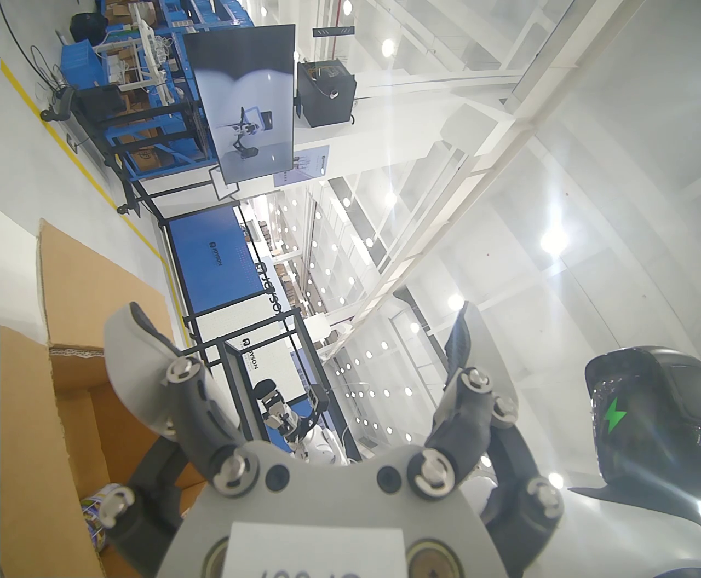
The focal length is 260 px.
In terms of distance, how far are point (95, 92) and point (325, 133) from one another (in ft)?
7.840

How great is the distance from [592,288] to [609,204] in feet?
4.081

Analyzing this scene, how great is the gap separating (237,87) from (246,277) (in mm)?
2097

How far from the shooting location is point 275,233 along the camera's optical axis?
19.531 ft

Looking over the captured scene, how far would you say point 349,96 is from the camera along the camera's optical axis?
10.503ft

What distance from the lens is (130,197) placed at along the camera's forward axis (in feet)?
8.343

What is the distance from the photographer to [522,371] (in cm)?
458.3

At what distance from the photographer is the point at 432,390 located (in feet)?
18.504

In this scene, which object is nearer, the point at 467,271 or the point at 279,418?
the point at 279,418

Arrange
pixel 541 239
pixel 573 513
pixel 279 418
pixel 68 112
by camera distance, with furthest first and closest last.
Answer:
pixel 541 239, pixel 68 112, pixel 279 418, pixel 573 513

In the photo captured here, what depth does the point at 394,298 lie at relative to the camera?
6.239 m

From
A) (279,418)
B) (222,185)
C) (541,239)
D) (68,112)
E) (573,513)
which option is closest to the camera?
(573,513)

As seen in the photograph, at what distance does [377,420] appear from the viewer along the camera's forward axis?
6196mm

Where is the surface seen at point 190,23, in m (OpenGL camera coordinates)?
(-1.913, 3.590, -3.153)

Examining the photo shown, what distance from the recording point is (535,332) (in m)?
4.327

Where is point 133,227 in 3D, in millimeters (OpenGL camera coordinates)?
(-2080, 685, -2622)

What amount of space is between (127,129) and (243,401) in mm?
2975

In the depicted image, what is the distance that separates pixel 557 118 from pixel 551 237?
1758mm

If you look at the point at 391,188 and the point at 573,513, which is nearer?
the point at 573,513

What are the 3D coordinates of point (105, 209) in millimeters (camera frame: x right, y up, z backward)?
(-1966, 719, -2141)

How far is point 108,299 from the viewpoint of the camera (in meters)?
0.311

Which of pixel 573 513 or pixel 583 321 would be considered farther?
pixel 583 321

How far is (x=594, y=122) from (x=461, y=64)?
202.2cm
